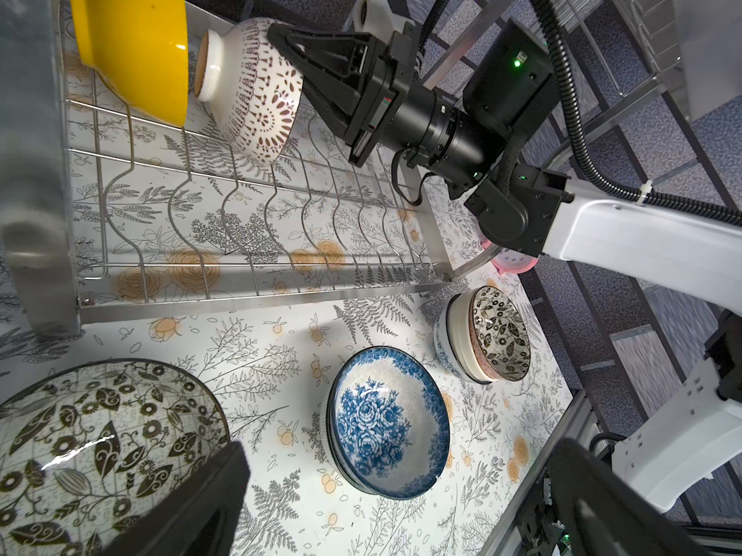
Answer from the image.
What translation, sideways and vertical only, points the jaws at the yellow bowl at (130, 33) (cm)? left 17.6; up 12.9
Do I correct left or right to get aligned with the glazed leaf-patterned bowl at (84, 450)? left
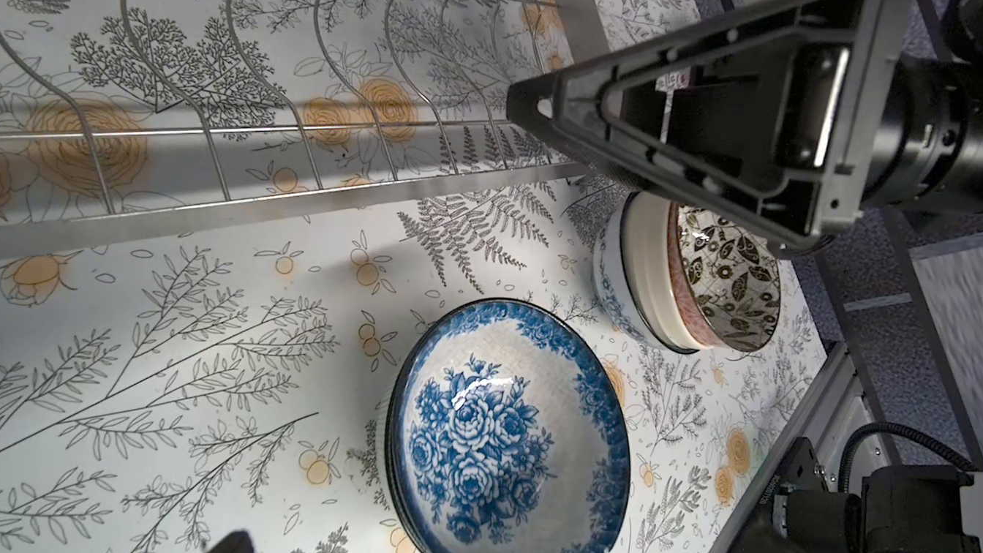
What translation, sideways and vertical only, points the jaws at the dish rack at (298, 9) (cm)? left 10.9; up 8.6
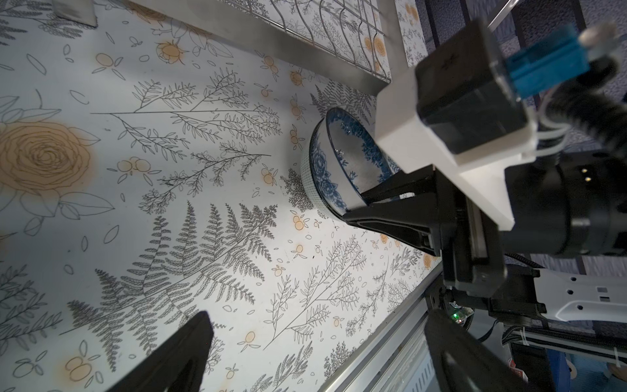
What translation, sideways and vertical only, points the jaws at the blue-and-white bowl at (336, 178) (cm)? right 1.6; up 2.0
